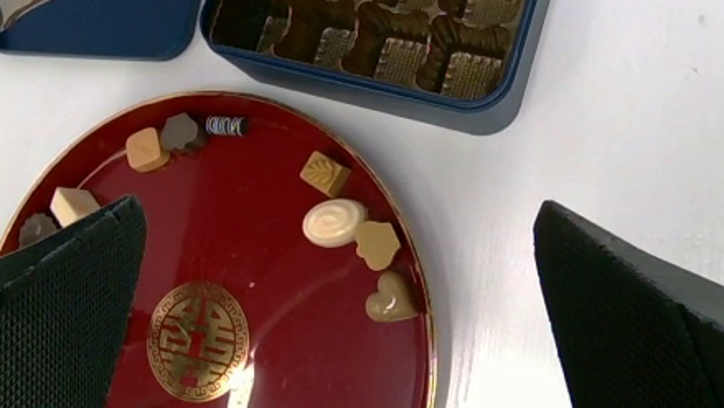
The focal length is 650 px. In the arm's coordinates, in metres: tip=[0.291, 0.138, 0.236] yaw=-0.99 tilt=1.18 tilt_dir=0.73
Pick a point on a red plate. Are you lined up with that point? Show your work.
Red plate: at (325, 384)
Spot straight below the gripper: (477, 276)
Gap right in the picture ≈ -0.086 m
Gap up in the picture ≈ -0.058 m
Picture right, in the arm's axes = (cos(yaw), sin(yaw)) = (cos(-0.99), sin(-0.99)) = (0.549, -0.836)
Picture up, in the arm's axes = (-sin(yaw), cos(yaw)) = (0.836, 0.549)
Move = gap right × picture right + gap up × picture up = -0.086 × (0.549, -0.836) + (-0.058) × (0.836, 0.549) = (-0.096, 0.040) m
Goal = tip + move = (0.291, 0.138) + (-0.096, 0.040) = (0.195, 0.178) m
Length of the move = √((-0.096)² + 0.040²) = 0.104 m
Lined up (within 0.02 m)? 0.104 ≥ 0.02, so no
